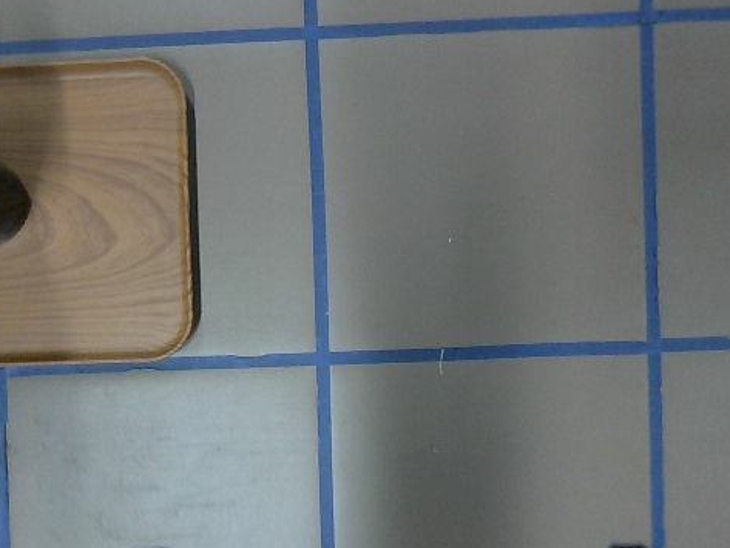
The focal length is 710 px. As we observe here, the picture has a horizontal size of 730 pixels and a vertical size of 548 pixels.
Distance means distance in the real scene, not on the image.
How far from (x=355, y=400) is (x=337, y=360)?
0.107ft

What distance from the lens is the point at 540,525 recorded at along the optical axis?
522 mm

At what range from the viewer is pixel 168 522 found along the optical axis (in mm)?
516

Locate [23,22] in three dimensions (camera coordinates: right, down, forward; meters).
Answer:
(-0.254, -0.188, 0.527)

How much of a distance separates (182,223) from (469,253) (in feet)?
0.696

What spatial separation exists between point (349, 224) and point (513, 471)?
217mm

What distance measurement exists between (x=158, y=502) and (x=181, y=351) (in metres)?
0.114

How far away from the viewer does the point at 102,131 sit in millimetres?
524

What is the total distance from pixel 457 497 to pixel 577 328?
0.499 ft

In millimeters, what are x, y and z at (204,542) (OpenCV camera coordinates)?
(-119, 199, 516)

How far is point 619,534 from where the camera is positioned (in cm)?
52.3

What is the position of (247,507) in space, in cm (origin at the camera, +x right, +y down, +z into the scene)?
(-8.7, 17.2, 51.7)

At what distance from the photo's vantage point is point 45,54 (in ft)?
1.729

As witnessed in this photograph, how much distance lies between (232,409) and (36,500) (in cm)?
16.2

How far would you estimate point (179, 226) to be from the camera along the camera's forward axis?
1.713ft

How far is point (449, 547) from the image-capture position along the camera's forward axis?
20.46 inches

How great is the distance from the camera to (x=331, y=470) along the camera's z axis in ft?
1.705

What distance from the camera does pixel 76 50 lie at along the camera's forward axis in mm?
528
